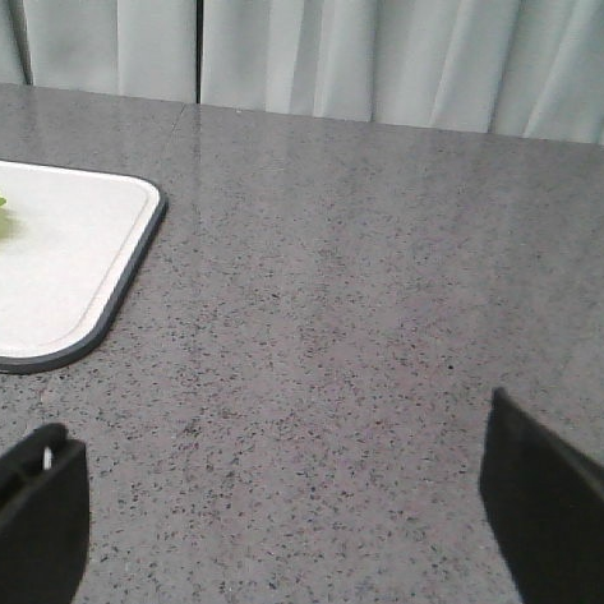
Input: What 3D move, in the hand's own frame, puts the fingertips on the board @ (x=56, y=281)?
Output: 14.7 cm to the left, 7.0 cm down, 29.6 cm forward
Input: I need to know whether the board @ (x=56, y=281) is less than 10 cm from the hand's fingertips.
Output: no
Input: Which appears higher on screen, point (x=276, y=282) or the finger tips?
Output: point (x=276, y=282)
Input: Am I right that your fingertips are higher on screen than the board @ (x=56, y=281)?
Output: no
